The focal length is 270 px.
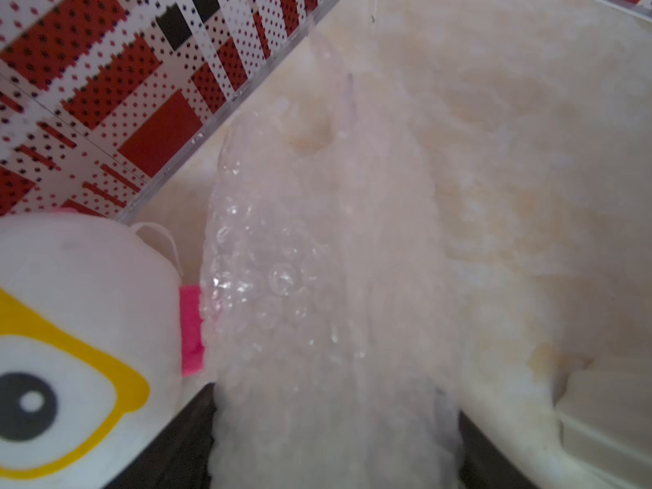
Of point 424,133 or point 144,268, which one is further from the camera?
point 424,133

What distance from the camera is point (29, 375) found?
8.6 cm

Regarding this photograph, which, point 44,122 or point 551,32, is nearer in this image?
point 44,122

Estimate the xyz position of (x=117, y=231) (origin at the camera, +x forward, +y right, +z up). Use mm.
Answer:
(115, -89, 5)

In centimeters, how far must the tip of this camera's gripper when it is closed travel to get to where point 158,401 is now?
6.7

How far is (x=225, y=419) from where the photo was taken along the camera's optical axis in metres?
0.077

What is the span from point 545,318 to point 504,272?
0.097ft

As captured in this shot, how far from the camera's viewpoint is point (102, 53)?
16.5 centimetres

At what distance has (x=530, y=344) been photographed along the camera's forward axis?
0.148m

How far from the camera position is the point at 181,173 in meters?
0.189

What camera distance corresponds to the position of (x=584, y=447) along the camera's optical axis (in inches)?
4.80

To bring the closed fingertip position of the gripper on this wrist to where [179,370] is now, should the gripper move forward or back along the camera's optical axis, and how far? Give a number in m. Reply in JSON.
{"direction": "forward", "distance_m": 0.022}

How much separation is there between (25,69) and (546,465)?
0.326 meters

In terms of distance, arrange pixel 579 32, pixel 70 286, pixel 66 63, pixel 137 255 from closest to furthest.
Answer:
1. pixel 70 286
2. pixel 137 255
3. pixel 66 63
4. pixel 579 32

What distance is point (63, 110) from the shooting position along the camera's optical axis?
6.54 inches

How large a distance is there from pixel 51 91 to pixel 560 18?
1.138 feet

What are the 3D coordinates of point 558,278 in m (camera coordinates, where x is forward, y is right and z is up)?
(0.157, 0.129, -0.018)

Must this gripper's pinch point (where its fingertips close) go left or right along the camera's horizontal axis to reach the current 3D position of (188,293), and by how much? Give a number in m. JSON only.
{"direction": "left", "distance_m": 0.062}

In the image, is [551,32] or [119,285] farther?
[551,32]

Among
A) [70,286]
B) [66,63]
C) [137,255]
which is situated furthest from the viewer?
[66,63]

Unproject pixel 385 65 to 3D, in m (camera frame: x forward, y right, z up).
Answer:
(0.204, 0.044, 0.125)

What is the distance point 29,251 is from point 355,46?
22.6 centimetres

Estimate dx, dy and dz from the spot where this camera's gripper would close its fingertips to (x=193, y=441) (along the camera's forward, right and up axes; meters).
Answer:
(-0.024, -0.032, 0.001)

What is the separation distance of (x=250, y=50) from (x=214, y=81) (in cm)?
4.5

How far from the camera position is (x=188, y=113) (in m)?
0.239

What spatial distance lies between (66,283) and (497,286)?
198 mm

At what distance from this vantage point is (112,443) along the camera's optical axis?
9.6 centimetres
